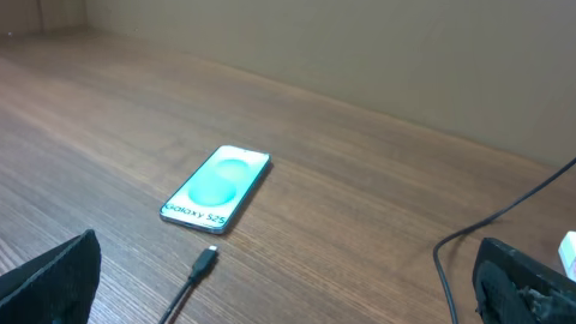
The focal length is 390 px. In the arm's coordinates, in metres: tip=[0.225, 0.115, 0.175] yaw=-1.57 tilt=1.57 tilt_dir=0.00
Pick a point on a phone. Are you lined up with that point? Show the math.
Phone: pixel (202, 208)
Where the gripper would land if it went straight down: below the image
Error right in the image ≈ -0.067 m
Error up in the image ≈ 0.234 m
Image right, in the arm's axes = (cos(yaw), sin(yaw)) = (cos(-1.57), sin(-1.57)) = (0.001, -1.000)
Image up, in the arm's axes = (-sin(yaw), cos(yaw)) = (1.000, 0.001)
Move = error right × image right + error up × image up = -0.067 × (0.001, -1.000) + 0.234 × (1.000, 0.001) = (0.234, 0.067) m
Target = tip + move = (0.225, 0.115) + (0.234, 0.067) = (0.459, 0.182) m
Length of the move = √(0.234² + 0.067²) = 0.243 m
Lined up (within 0.02 m)? 0.243 ≥ 0.02, so no
